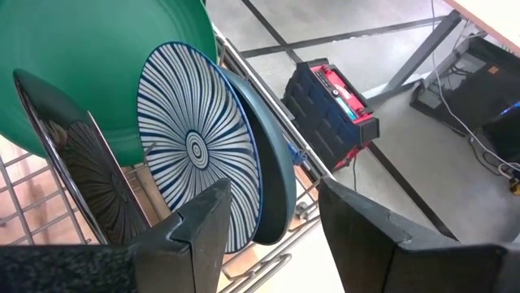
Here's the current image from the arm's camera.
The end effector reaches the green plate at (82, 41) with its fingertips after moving 20.0 centimeters left, 5.9 centimeters up and 20.5 centimeters forward.
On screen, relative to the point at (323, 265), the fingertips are higher.
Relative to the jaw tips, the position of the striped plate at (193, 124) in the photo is higher.
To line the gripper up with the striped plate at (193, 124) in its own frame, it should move 7.7 centimeters left and 2.1 centimeters down.
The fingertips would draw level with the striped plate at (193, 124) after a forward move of 16.2 centimeters.
